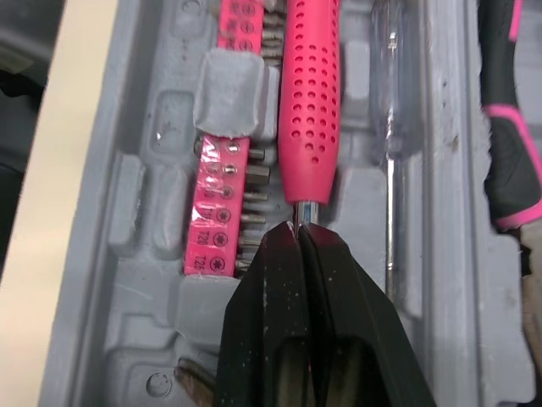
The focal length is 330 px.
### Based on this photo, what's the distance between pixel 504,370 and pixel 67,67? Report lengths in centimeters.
18.8 centimetres

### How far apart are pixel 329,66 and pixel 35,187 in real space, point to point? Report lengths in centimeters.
11.5 centimetres

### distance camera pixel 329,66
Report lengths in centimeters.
11.6 centimetres

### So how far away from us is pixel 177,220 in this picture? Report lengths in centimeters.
10.7 centimetres

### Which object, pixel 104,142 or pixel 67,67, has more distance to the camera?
pixel 67,67

